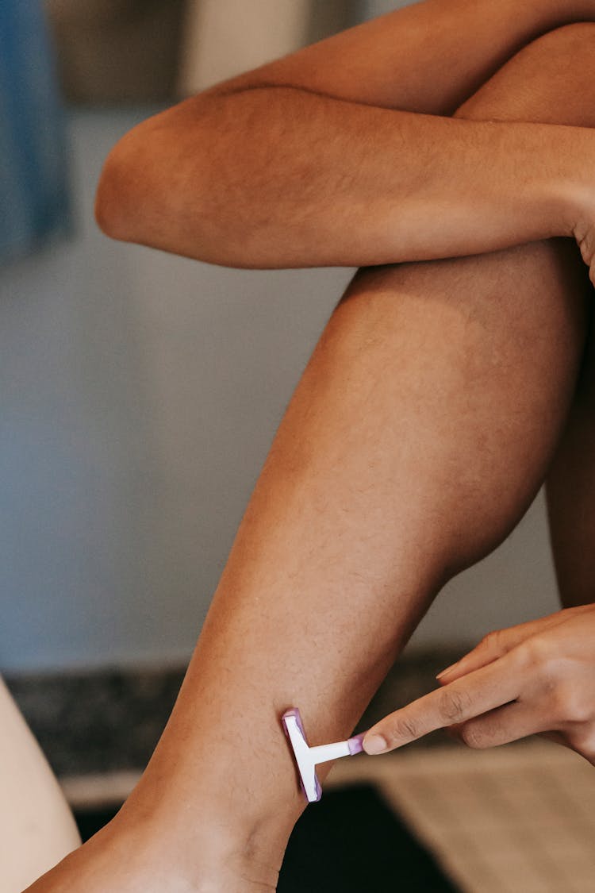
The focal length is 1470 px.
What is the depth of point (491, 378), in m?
0.69
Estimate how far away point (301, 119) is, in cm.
75.6
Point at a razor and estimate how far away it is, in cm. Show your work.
Location: (314, 752)
Edge pixels: (287, 710), (321, 795)
Apparent size = sqrt((321 - 287)^2 + (795 - 710)^2) = 92 px
Actual size: about 4.1 cm
Depth = focal length * actual size / apparent size = 1470 * 4.1 / 92 = 65.5 cm
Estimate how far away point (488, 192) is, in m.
0.70
